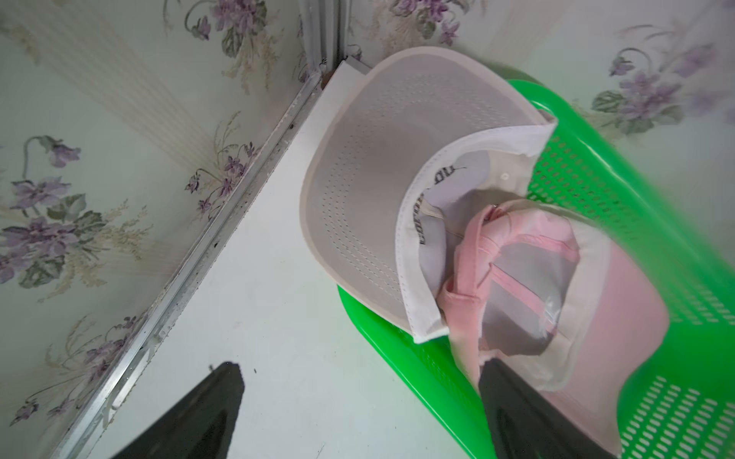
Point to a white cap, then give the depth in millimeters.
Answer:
[358, 178], 195 millimeters

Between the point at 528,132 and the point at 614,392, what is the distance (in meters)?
0.284

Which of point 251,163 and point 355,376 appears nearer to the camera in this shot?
point 355,376

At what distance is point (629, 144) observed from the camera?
0.277 m

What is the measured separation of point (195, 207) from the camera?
29.3 cm

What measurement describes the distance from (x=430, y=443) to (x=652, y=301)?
26.8 cm

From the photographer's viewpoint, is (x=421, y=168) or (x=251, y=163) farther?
(x=251, y=163)

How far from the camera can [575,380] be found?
0.258 meters

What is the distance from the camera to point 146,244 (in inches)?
10.11

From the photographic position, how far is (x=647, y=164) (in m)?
0.282

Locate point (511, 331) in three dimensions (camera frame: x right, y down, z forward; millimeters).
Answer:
(156, 103, 270)

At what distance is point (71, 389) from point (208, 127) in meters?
0.280

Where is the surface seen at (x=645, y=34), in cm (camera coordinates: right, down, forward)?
(22.5, -14.3, 20.5)

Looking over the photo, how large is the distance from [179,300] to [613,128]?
0.510 meters

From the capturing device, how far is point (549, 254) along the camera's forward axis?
0.279 m

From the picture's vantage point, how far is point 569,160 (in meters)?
0.252

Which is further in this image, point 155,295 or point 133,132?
point 155,295

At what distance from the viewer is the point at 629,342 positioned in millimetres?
278
